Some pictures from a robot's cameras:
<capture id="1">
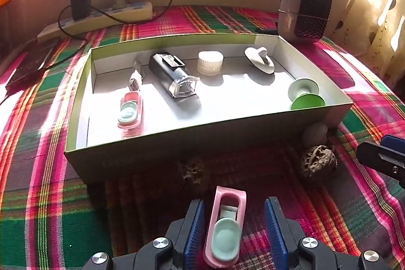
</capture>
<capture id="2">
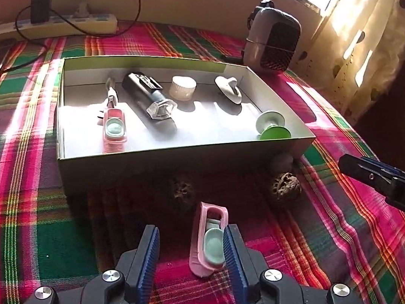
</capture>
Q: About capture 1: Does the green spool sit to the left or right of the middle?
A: Right.
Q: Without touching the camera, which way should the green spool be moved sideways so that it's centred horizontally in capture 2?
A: Left.
